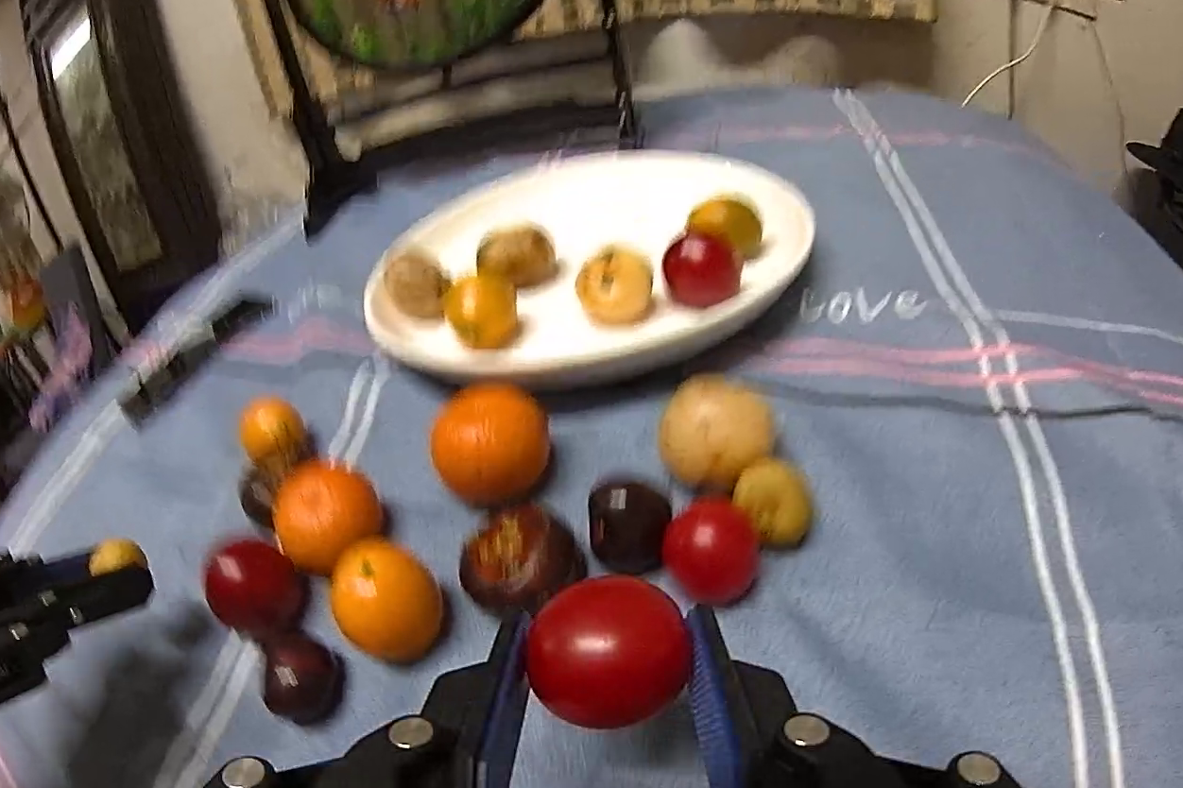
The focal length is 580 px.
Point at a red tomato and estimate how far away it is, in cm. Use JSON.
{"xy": [610, 644], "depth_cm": 10.3}
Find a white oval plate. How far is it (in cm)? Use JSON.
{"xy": [637, 197], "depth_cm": 37.2}
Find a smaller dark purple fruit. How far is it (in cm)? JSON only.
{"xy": [300, 687], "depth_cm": 16.1}
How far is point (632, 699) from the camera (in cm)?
10.3
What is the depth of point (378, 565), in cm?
16.8
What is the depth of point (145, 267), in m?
1.25
